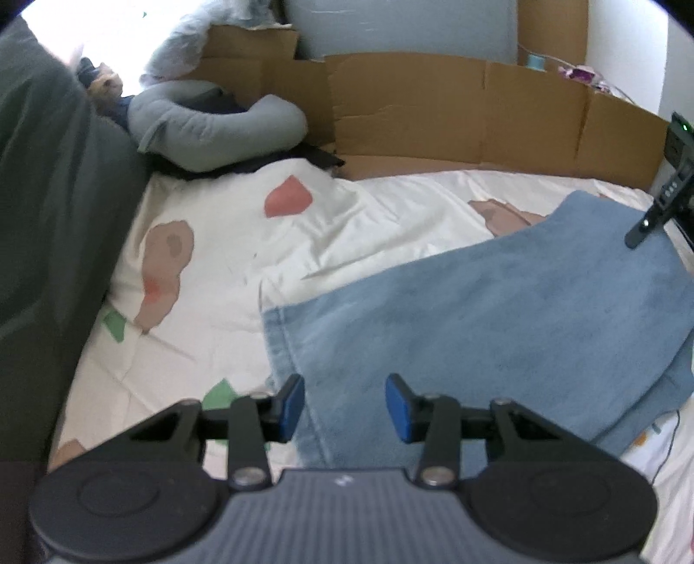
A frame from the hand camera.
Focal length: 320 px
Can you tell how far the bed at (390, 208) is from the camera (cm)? Around 44.1 cm.
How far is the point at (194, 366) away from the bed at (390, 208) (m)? Around 0.326 m.
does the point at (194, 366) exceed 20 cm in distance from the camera Yes.
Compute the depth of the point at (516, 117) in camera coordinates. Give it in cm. Around 48.1 cm.
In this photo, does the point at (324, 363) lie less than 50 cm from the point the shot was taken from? Yes.
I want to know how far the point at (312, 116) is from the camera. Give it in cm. Around 56.7 cm.
